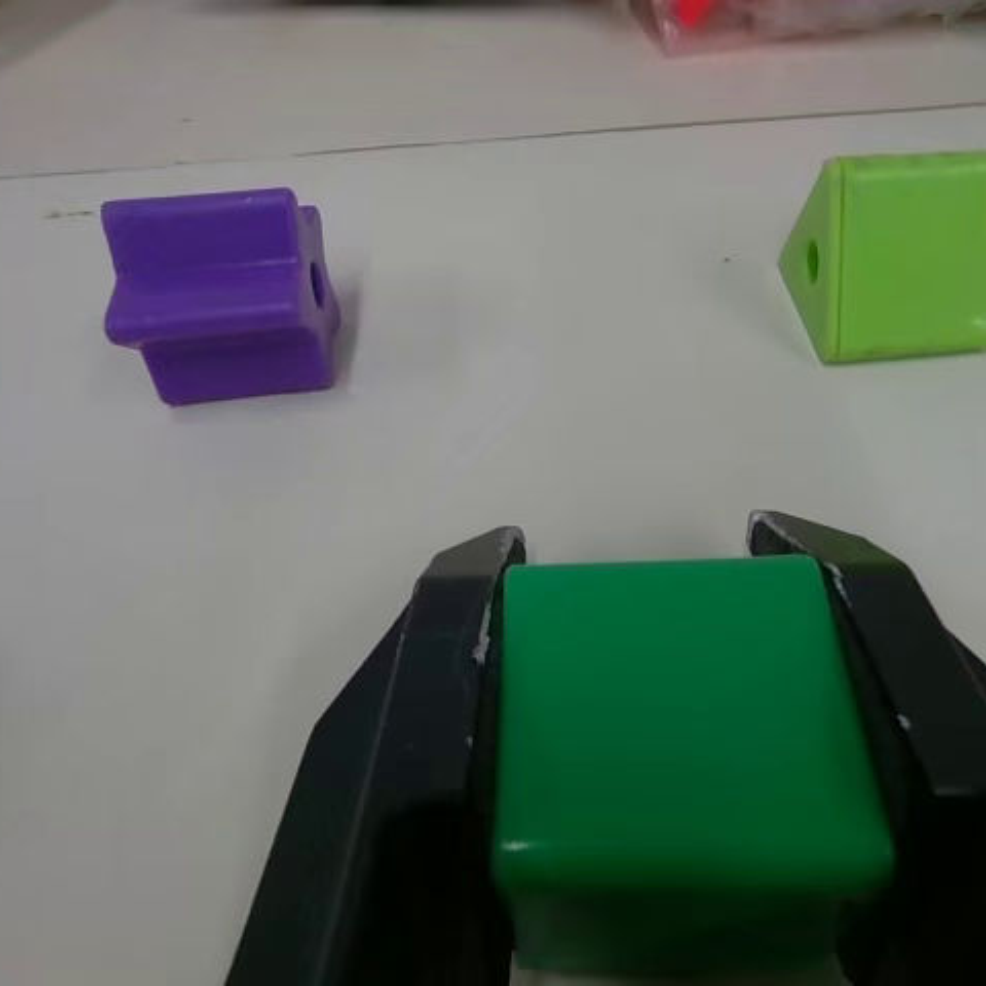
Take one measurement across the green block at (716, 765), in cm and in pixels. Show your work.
Physical size ≈ 2.8 cm
Endpoints: (501, 773), (868, 761)
Size in the image = sqrt((868 - 501)^2 + (773 - 761)^2) = 367 px
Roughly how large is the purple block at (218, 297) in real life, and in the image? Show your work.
Physical size ≈ 3.7 cm
Endpoints: (110, 305), (331, 289)
Size in the image = sqrt((331 - 110)^2 + (305 - 289)^2) = 222 px
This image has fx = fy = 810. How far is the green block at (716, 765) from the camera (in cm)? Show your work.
Depth = focal length * physical size / size in the image = 810 * 2.8 / 367 = 6.2 cm
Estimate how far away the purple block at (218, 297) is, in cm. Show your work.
Depth = focal length * physical size / size in the image = 810 * 3.7 / 222 = 13.5 cm
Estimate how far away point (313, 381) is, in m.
0.144
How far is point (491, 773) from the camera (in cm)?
6.2
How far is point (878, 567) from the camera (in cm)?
7.4
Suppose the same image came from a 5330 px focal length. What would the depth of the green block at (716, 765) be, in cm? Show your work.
Depth = focal length * physical size / size in the image = 5330 * 2.8 / 367 = 40.7 cm
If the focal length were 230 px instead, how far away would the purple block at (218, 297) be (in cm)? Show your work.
Depth = focal length * physical size / size in the image = 230 * 3.7 / 222 = 3.8 cm
